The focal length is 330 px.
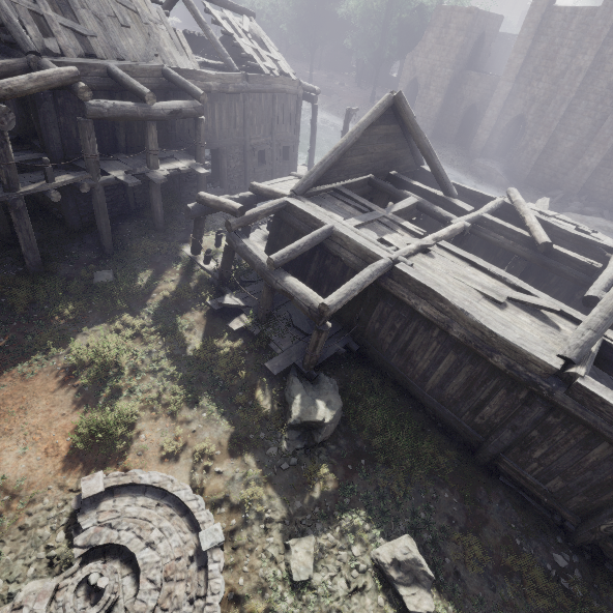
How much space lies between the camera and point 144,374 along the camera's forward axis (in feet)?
30.4

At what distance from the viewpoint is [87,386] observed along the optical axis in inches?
341

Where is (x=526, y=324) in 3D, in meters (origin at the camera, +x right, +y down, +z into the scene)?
(5.45, 0.45, 8.34)

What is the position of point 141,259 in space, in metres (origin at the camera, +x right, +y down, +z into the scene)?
(-6.41, -1.82, 12.68)

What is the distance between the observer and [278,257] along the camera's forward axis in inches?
370

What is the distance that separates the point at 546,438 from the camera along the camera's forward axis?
25.6 ft

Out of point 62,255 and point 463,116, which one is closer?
point 62,255

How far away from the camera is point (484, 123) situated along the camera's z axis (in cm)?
3206

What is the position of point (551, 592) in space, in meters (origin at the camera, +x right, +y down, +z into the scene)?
(5.25, 6.15, 7.29)

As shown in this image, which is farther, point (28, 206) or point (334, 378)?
point (28, 206)

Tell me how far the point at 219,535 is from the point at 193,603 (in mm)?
1013

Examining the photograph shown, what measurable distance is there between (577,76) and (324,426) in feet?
112

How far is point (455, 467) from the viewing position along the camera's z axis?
8.92 metres

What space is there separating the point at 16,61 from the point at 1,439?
11.4 meters

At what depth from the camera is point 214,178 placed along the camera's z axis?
70.3 feet

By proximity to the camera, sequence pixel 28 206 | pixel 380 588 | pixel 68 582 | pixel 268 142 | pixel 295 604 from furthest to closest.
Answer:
1. pixel 268 142
2. pixel 28 206
3. pixel 380 588
4. pixel 295 604
5. pixel 68 582

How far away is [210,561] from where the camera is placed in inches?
242

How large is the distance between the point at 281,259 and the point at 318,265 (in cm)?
207

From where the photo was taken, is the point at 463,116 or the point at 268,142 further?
the point at 463,116

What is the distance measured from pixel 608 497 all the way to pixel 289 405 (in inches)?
289

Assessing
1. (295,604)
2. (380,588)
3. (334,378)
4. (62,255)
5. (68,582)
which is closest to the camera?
(68,582)

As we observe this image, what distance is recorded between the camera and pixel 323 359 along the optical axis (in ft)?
33.9

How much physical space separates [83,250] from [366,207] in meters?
11.0
